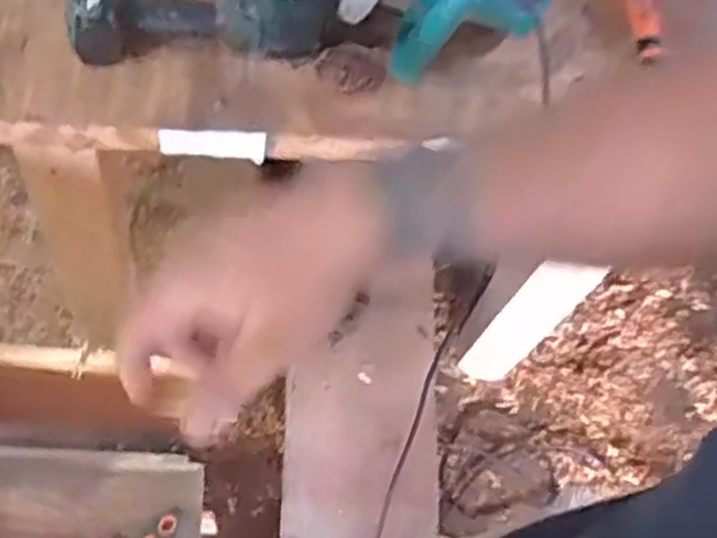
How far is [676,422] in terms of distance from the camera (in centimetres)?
161.5

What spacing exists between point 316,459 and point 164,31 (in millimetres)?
657

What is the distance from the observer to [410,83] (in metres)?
0.914

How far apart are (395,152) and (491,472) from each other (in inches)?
31.41

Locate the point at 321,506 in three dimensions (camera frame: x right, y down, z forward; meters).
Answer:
(-0.056, 0.353, 1.158)

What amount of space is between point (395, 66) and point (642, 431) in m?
0.996

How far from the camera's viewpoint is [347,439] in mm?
1203

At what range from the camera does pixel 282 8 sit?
847 mm

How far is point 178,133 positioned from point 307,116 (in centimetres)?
13.7

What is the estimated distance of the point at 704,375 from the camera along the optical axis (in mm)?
1672

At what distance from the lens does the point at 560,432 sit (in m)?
1.556

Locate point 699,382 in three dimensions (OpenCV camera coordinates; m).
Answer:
(0.645, 0.230, 1.665)

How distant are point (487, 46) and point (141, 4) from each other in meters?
0.371

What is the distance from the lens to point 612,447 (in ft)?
5.080

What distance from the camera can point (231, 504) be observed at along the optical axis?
1.355 meters

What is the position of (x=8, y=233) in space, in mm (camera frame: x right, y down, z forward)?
(-747, -76, 1634)

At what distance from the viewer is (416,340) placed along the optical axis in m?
1.309
